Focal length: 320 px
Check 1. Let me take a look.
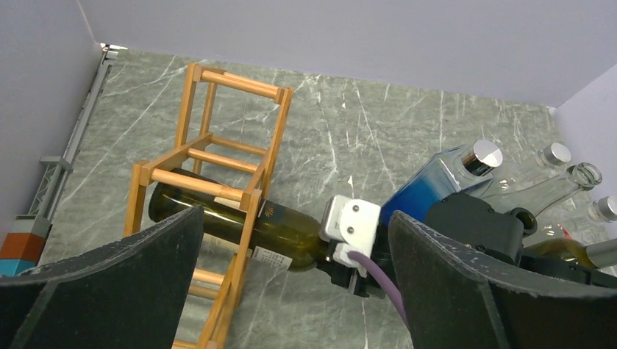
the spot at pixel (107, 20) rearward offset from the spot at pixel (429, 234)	0.534 m
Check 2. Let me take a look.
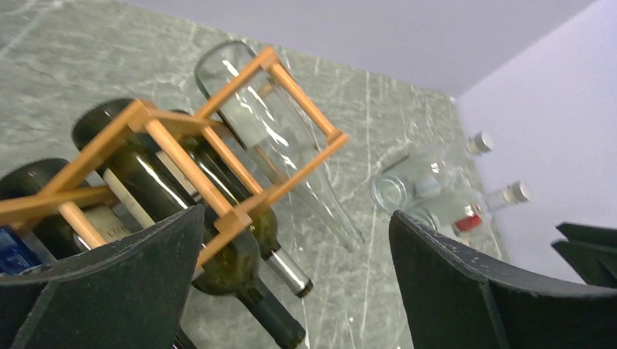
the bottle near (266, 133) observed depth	0.380 m
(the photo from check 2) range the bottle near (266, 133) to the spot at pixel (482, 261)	0.319 m
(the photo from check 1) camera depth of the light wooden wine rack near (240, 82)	0.397 m
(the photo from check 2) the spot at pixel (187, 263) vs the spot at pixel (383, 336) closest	The spot at pixel (187, 263)
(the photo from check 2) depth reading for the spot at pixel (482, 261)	0.086 m
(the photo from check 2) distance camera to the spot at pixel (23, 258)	0.254 m
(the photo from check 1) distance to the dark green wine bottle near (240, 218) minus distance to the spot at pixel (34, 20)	-0.146 m
